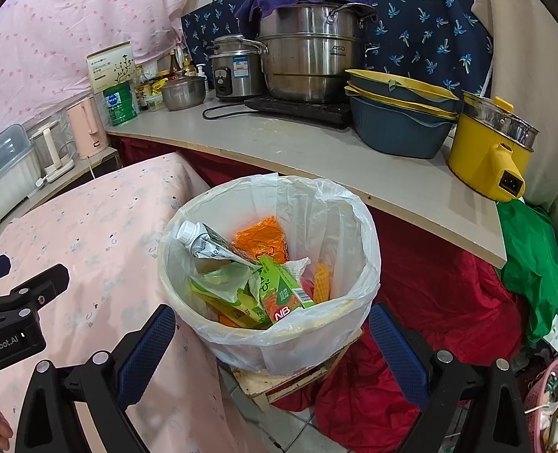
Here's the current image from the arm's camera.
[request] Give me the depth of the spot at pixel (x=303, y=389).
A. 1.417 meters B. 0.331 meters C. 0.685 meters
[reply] C. 0.685 meters
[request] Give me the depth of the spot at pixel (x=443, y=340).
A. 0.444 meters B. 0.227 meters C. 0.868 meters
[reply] A. 0.444 meters
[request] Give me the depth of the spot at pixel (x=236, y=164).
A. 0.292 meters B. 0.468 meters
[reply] B. 0.468 meters
